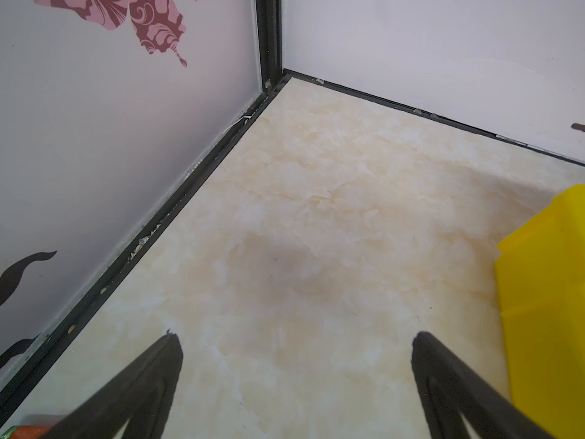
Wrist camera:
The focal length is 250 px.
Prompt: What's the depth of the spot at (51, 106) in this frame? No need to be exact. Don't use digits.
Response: Nineteen centimetres

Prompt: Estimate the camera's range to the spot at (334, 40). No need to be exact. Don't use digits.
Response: Thirty-eight centimetres

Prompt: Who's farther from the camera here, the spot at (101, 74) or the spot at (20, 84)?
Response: The spot at (101, 74)

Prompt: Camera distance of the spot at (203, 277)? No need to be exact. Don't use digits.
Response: Twenty-four centimetres

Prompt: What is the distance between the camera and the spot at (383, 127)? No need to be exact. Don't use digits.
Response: Thirty-six centimetres

